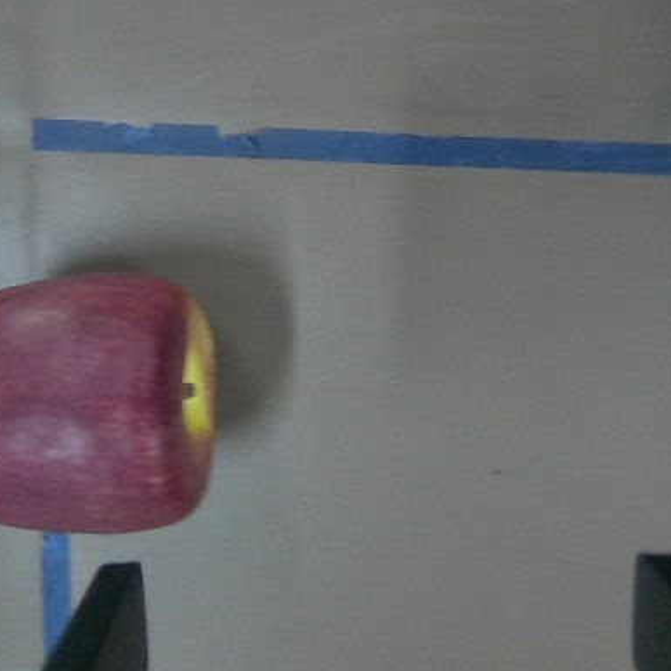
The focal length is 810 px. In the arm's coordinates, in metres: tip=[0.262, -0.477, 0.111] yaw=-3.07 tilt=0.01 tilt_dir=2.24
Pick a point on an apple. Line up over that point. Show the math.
Apple: pixel (80, 380)
Where the gripper would land: (358, 415)
Offset right in the picture ~ -0.074 m
Offset up in the picture ~ 0.029 m
Picture right, in the arm's axes = (cos(yaw), sin(yaw)) = (cos(-3.07), sin(-3.07)) = (-0.997, -0.072)
Picture up, in the arm's axes = (-sin(yaw), cos(yaw)) = (0.072, -0.997)
Move = offset right * picture right + offset up * picture up = -0.074 * (-0.997, -0.072) + 0.029 * (0.072, -0.997) = (0.076, -0.024) m
Goal = tip + move = (0.262, -0.477) + (0.076, -0.024) = (0.338, -0.501) m
Distance to move = sqrt(0.076**2 + (-0.024)**2) = 0.080 m
Lined up before moving (within 0.02 m)? 0.080 >= 0.02, so no
